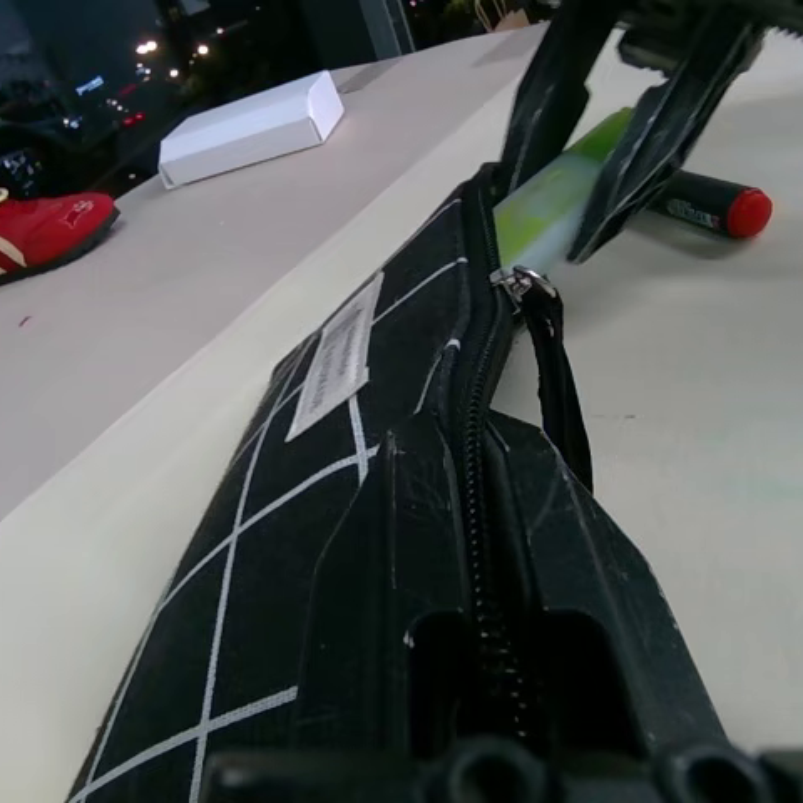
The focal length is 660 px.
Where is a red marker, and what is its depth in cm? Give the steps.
Pixel: (731, 209)
Endpoints: (706, 228), (718, 179)
Apparent span = sqrt((718 - 706)^2 + (228 - 179)^2) = 50 px
Actual span: about 1.8 cm
Distance = focal length * actual span / apparent span = 660 * 1.8 / 50 = 23.8 cm
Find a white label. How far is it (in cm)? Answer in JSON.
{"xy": [338, 372], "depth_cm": 16.8}
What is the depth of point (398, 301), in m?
0.169
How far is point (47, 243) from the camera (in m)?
0.539
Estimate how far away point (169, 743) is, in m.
0.113
